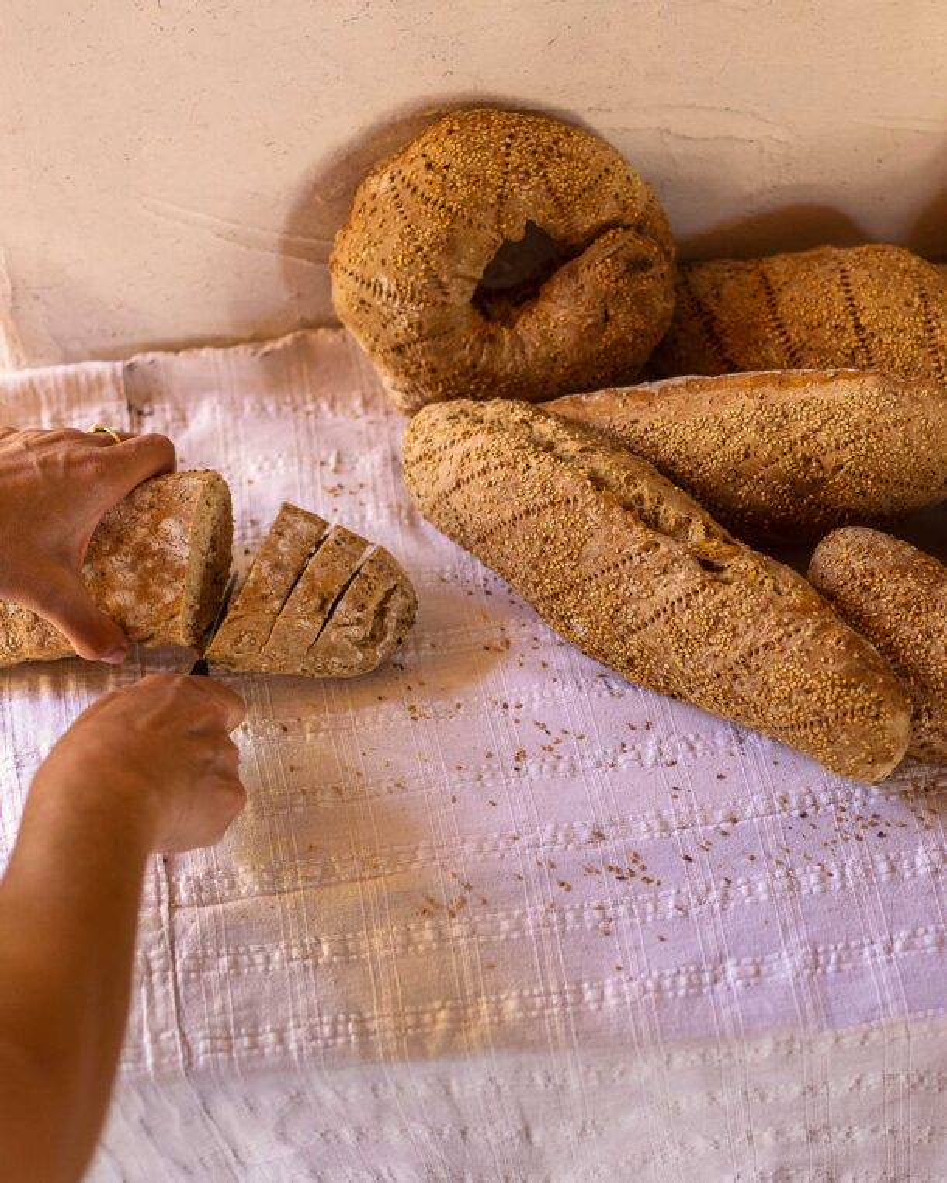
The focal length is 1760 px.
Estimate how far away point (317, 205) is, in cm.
110.3
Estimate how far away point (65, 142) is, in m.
1.051
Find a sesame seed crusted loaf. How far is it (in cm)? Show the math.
Position in the image: (651, 582)
Opposite edges: (413, 419), (902, 750)
Size in the image = √((902 − 413)² + (750 − 419)²) = 590 px
Physical size ≈ 32.7 cm
Distance = focal length × physical size ÷ size in the image = 1760 × 32.7 ÷ 590 = 97.5 cm
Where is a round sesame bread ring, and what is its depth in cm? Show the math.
Position in the image: (463, 249)
Opposite edges: (333, 270), (671, 255)
Size in the image = √((671 − 333)² + (270 − 255)²) = 338 px
Physical size ≈ 20.2 cm
Distance = focal length × physical size ÷ size in the image = 1760 × 20.2 ÷ 338 = 105.2 cm
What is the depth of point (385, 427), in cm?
114.3
